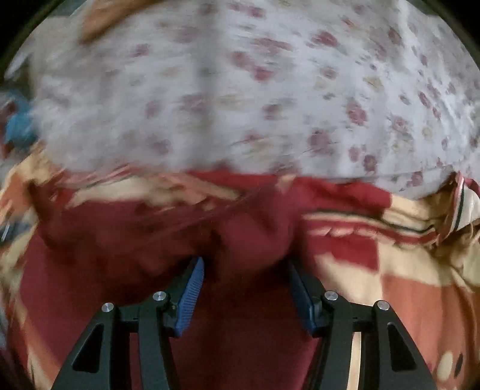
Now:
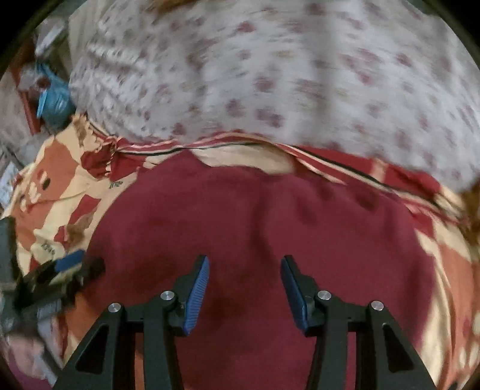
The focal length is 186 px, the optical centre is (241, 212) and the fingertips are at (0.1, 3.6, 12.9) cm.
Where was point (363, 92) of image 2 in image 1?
[259, 92]
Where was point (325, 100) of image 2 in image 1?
[208, 114]
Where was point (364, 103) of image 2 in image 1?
[260, 106]
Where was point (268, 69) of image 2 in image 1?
[155, 93]
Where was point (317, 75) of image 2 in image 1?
[202, 86]
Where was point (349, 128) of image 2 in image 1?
[240, 142]
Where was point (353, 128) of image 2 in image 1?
[245, 140]
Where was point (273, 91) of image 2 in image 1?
[158, 115]
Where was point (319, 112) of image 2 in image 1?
[203, 129]
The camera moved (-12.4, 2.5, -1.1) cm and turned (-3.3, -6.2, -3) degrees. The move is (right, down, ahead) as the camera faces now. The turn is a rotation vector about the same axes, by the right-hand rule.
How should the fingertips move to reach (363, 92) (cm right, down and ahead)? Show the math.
Same point in image 1: (259, 92)
Lens distortion: too large to triangulate
Depth ≈ 17.2 cm
Right of the camera ≈ 16.8 cm
Down from the camera ≈ -16.6 cm
From the fingertips = (right, down, depth) - fingertips = (16.8, -16.6, 17.2) - (0.1, 3.6, 12.9) = (16.7, -20.2, 4.3) cm
Between the fingers? no
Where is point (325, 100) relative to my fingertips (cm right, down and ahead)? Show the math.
Same point in image 1: (208, 114)
Lens distortion: too large to triangulate
Depth ≈ 19.9 cm
Right of the camera ≈ 11.4 cm
Down from the camera ≈ -15.2 cm
From the fingertips = (right, down, depth) - fingertips = (11.4, -15.2, 19.9) - (0.1, 3.6, 12.9) = (11.3, -18.8, 7.0) cm
Between the fingers? no
